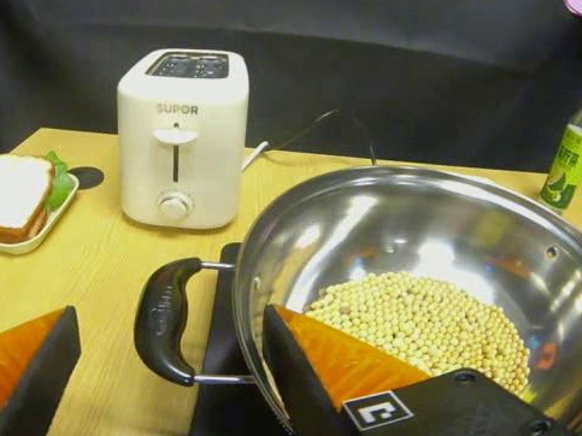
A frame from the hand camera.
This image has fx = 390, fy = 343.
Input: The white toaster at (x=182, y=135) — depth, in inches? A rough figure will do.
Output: 12
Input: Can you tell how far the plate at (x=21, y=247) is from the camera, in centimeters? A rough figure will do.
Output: 27
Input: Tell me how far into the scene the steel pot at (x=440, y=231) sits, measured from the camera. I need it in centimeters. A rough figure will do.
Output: 31
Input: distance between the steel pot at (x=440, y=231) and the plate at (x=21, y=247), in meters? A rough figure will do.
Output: 0.35
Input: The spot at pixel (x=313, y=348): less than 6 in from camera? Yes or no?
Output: Yes.
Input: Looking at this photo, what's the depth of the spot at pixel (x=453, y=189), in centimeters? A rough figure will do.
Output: 30
